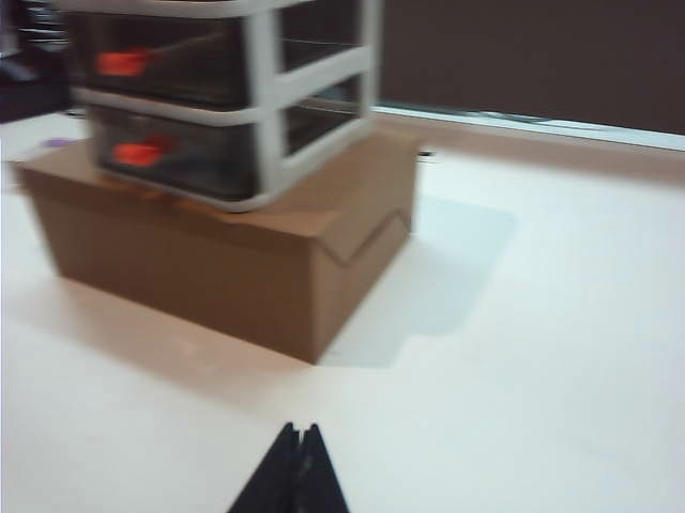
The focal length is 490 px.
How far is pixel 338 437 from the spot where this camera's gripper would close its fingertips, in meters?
0.169

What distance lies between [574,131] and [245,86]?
52.7 centimetres

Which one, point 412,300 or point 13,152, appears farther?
point 13,152

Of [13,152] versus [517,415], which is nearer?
[517,415]

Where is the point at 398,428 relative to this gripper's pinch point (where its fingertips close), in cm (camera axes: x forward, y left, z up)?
(16.3, -3.6, -5.5)

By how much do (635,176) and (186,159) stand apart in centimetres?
47.1

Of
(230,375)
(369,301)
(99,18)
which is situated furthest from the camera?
(369,301)

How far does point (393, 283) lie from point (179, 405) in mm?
170

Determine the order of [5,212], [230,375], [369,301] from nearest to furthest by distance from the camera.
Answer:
[230,375], [369,301], [5,212]

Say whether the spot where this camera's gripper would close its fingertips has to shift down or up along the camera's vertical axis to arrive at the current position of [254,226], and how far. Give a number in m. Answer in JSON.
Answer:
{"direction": "up", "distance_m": 0.053}

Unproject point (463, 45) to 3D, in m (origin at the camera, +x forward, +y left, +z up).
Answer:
(0.610, -0.144, 0.262)

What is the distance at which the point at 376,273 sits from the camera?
0.350 m

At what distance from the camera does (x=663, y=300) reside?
348 mm

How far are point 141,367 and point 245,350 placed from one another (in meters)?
0.062

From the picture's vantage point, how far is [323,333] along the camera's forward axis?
0.956 feet

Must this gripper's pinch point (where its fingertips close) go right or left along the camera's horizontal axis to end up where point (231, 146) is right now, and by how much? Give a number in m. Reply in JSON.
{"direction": "left", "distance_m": 0.051}

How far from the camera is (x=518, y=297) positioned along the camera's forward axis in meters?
0.351

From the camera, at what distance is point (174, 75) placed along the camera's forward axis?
0.788 feet

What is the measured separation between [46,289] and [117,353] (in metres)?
0.102

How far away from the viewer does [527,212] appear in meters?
0.457

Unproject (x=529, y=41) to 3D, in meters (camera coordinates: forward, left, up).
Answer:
(0.577, -0.213, 0.253)

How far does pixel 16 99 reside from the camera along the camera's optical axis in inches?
28.38

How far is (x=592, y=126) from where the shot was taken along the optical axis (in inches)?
24.37

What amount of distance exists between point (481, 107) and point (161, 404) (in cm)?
54.1

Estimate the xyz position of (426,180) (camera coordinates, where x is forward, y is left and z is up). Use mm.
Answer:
(518, -83, 80)

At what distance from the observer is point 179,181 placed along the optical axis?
0.271 metres

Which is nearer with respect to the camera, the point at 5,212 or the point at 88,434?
the point at 88,434
